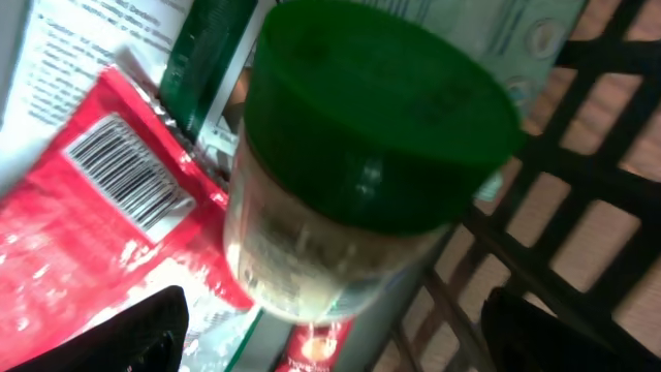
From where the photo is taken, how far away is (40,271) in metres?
0.119

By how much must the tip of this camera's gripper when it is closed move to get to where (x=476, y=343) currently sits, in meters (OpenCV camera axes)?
(0.055, 0.025, 0.030)

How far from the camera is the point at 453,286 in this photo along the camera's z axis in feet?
0.472

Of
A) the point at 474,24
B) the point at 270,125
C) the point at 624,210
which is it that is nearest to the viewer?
the point at 270,125

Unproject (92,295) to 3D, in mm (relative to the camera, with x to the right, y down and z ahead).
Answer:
(-90, 40, 124)

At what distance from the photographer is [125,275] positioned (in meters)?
0.123

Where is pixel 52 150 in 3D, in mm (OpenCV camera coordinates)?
(-96, -12, 113)

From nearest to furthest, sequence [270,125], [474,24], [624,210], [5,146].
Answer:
[270,125] → [624,210] → [474,24] → [5,146]

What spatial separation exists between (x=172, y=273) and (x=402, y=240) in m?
0.095

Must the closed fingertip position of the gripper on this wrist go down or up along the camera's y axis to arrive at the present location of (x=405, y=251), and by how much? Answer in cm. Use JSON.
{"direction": "up", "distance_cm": 1.8}

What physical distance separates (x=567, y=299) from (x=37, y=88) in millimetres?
199

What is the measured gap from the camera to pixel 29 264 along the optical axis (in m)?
0.118

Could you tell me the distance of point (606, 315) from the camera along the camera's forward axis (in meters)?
0.089

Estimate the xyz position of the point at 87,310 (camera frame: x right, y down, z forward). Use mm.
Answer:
(-93, 47, 126)

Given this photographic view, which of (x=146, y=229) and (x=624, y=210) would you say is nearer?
(x=624, y=210)

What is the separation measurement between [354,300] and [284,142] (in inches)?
2.05

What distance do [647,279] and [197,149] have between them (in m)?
0.149

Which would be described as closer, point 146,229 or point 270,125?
point 270,125

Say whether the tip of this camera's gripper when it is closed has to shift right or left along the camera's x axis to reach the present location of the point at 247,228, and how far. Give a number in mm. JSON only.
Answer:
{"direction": "left", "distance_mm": 22}

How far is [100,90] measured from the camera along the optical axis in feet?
0.380

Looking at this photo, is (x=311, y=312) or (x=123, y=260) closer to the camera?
(x=311, y=312)

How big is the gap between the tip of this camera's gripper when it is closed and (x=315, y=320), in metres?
0.015

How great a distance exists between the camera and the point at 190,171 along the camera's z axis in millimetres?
130

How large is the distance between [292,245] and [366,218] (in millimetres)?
22

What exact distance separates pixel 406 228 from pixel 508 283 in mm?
71

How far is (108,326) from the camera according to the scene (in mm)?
70

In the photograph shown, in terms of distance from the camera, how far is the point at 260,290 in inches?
4.05
